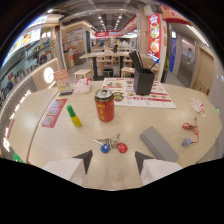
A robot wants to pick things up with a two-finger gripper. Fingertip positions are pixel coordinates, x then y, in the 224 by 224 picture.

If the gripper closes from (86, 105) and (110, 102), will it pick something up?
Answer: No

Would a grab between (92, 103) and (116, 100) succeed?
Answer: Yes

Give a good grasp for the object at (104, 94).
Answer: [[91, 102], [117, 99]]

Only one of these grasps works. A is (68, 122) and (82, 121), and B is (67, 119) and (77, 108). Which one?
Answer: B

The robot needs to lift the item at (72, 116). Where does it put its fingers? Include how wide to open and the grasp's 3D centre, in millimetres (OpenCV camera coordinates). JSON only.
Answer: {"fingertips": [[67, 117], [77, 111]], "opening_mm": 41, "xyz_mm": [-132, 6, 271]}

